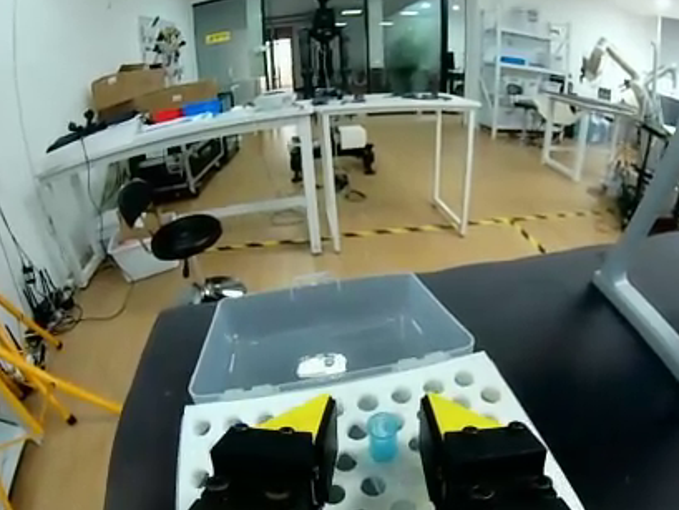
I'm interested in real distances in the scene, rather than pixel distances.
The distance from the spot at pixel x=472, y=371 to the spot at pixel x=573, y=22 is 18.3 feet.
Of the two, the spot at pixel x=517, y=34 and the spot at pixel x=472, y=371, the farther is the spot at pixel x=517, y=34.
Seen from the camera, of the spot at pixel x=191, y=133 and the spot at pixel x=573, y=22 the further one is the spot at pixel x=573, y=22.
The range from the camera to the spot at pixel x=384, y=196 is 8.0 feet.
